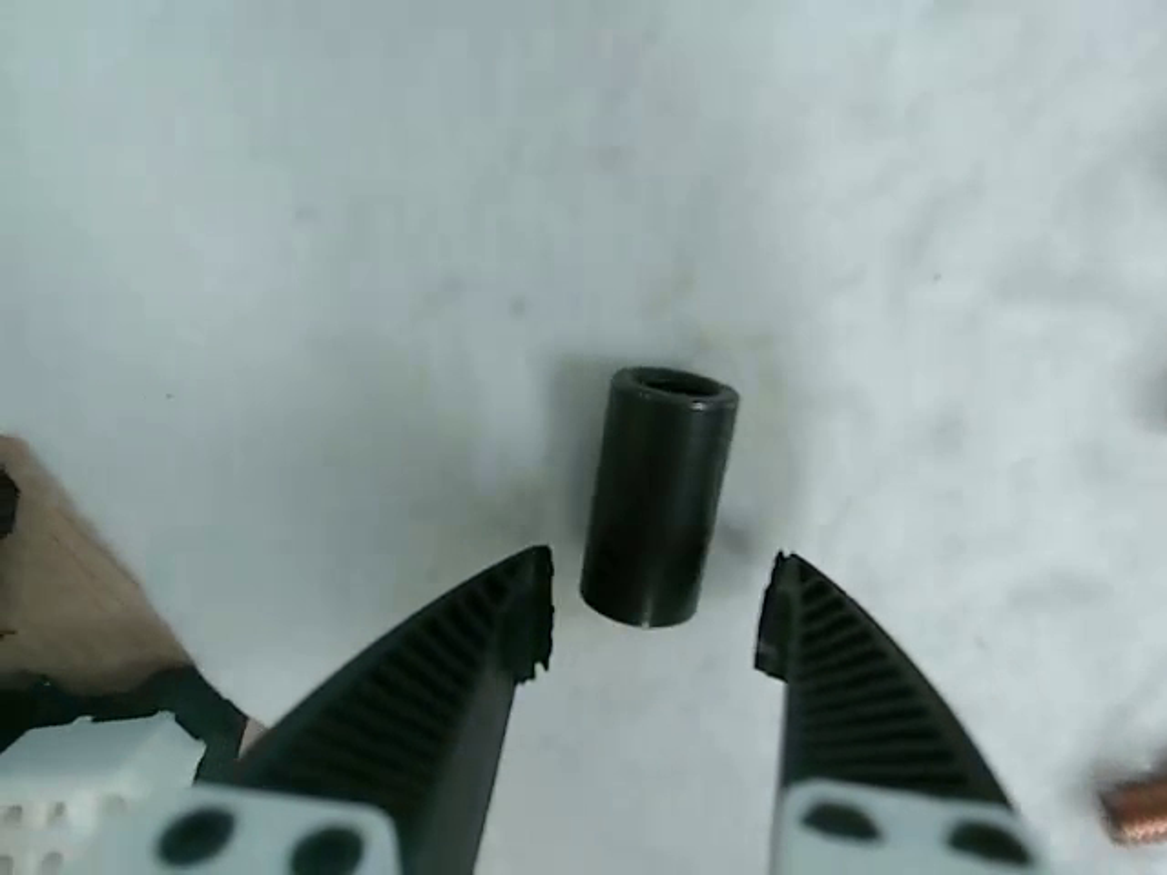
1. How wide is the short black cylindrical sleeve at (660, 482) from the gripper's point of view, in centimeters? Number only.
1.7
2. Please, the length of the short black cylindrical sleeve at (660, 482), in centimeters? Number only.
3.6
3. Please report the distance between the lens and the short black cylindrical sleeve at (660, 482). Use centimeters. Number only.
10.8
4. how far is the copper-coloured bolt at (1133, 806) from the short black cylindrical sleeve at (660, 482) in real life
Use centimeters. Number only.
9.2
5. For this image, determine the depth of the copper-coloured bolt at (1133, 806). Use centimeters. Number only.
12.6
